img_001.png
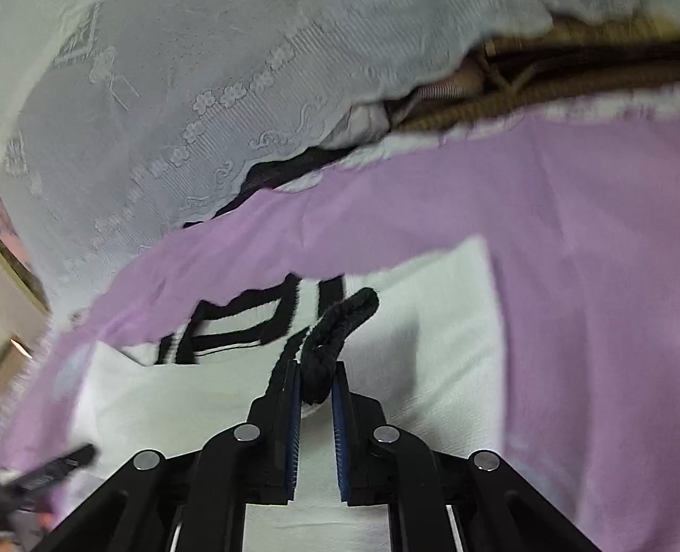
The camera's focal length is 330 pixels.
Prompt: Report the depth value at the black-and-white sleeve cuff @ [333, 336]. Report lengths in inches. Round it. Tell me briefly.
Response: It's about 5 inches away.

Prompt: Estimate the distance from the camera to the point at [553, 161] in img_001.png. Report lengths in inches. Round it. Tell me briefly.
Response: I'd say 8 inches.

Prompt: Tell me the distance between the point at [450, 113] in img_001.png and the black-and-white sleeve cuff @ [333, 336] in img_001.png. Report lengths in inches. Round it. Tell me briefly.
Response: ~17 inches

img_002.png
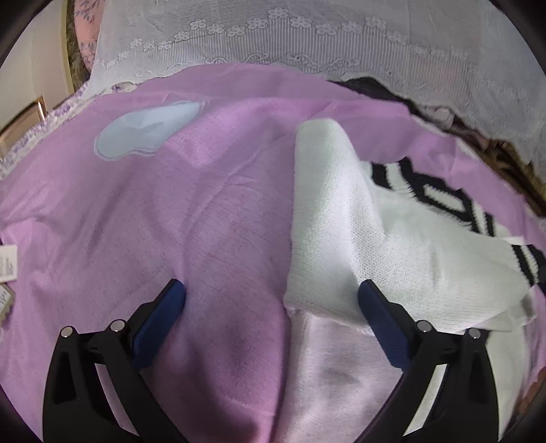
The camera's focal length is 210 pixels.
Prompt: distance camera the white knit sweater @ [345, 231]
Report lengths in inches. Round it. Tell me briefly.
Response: It's about 5 inches away.

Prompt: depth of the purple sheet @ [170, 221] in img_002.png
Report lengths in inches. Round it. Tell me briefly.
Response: I'd say 5 inches.

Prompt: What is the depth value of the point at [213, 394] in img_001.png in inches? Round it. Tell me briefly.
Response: Roughly 8 inches.

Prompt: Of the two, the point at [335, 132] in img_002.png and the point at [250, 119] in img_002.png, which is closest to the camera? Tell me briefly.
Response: The point at [335, 132] in img_002.png, I think.

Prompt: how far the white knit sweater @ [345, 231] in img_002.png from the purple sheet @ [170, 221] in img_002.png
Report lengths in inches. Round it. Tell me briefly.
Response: 4 inches

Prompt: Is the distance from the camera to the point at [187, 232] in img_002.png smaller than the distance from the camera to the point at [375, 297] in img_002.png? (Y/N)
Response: N

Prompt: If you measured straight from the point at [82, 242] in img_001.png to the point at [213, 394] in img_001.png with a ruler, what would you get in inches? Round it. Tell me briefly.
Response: Roughly 32 inches in a straight line.

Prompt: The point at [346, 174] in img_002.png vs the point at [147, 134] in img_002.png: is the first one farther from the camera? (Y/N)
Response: N

